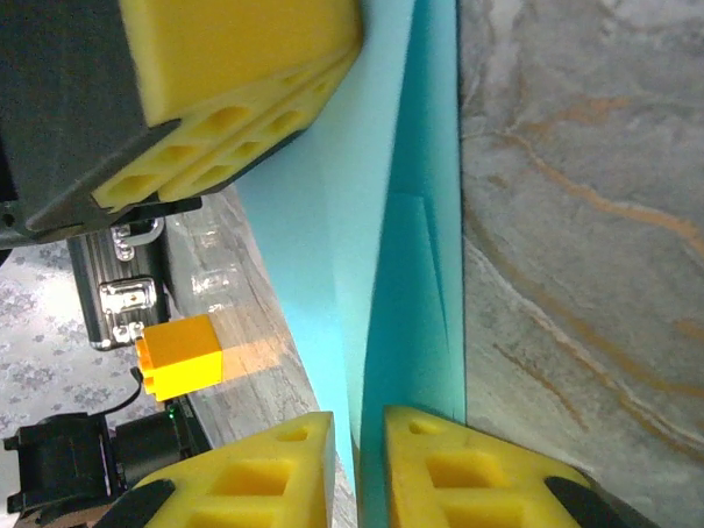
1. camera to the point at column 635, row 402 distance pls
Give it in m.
Its depth is about 0.056m.
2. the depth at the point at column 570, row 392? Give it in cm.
Depth: 6.4cm.
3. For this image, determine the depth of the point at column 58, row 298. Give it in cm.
About 64.2cm.
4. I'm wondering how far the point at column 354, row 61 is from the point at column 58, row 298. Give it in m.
Roughly 0.699m.
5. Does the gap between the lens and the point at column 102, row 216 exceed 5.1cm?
Yes
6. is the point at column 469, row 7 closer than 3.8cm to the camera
No
